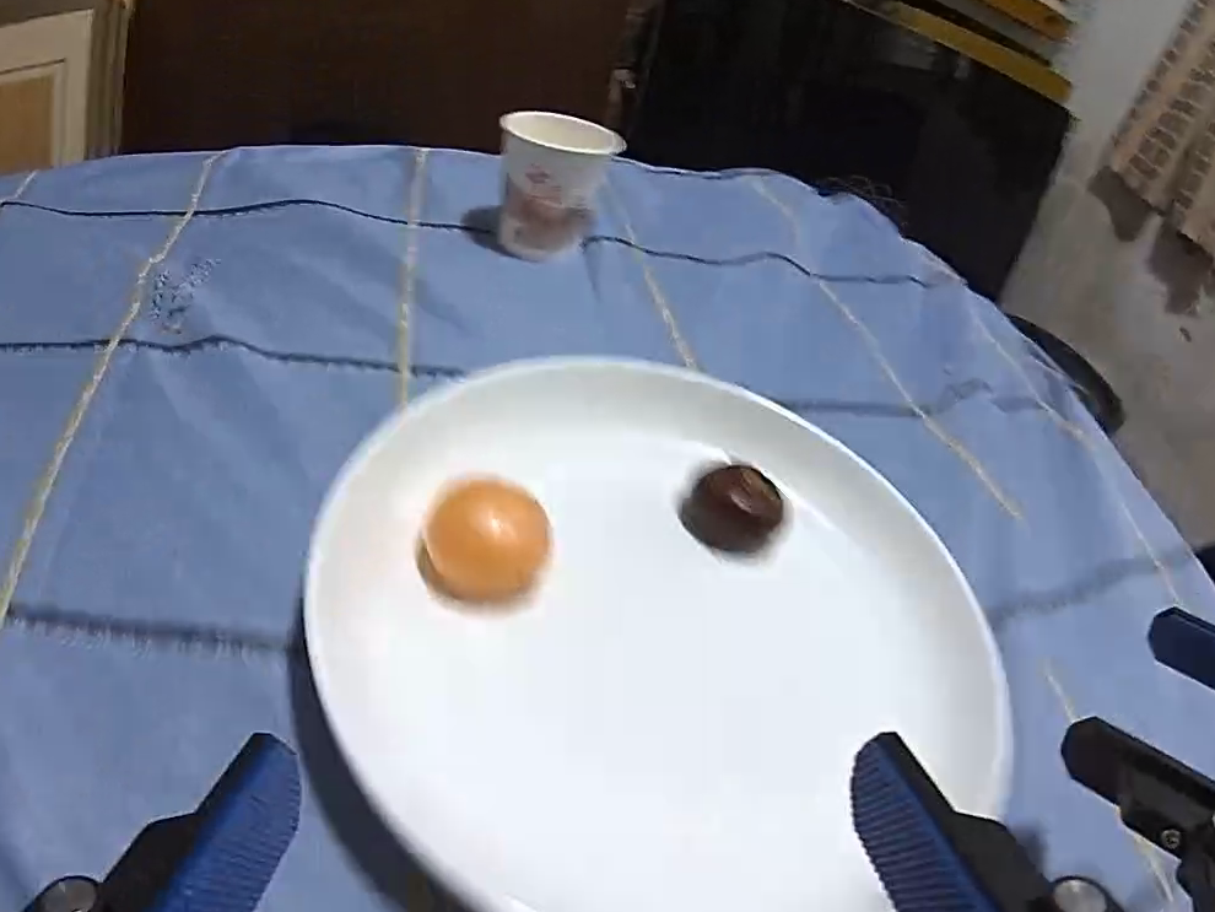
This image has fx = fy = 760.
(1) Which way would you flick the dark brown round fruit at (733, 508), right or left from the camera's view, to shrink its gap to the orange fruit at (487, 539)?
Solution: left
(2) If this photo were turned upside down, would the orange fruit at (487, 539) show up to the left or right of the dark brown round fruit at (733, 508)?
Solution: right
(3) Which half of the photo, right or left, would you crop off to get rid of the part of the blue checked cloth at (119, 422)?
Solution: left
